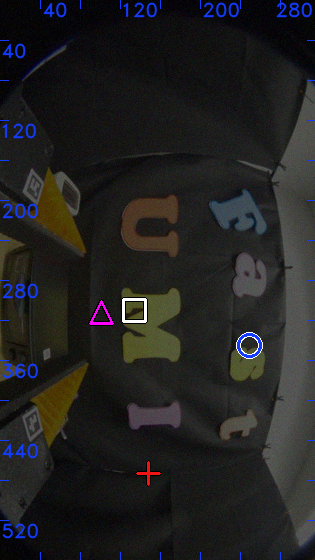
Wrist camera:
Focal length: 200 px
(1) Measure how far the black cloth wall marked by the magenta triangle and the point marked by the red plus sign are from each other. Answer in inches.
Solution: 49.2 inches
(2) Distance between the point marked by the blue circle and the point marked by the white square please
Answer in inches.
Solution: 28.8 inches
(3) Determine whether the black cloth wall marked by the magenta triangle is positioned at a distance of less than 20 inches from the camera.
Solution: No
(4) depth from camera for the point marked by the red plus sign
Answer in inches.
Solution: 35.9 inches
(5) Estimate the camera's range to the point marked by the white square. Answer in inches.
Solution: 34.9 inches
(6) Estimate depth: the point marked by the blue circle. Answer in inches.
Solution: 36.7 inches
